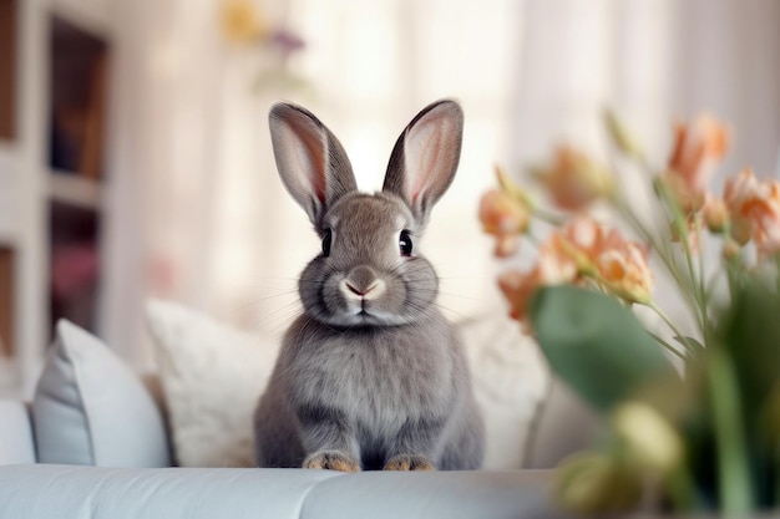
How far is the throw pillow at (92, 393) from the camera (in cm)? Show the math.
Opposite edges: (65, 319), (65, 463)
Actual size ≈ 18.8 cm
Size in the image = 463 − 319 = 144 px
Focal length ≈ 940 px
Distance from the camera = focal length × actual size / size in the image = 940 × 18.8 / 144 = 122.7 cm
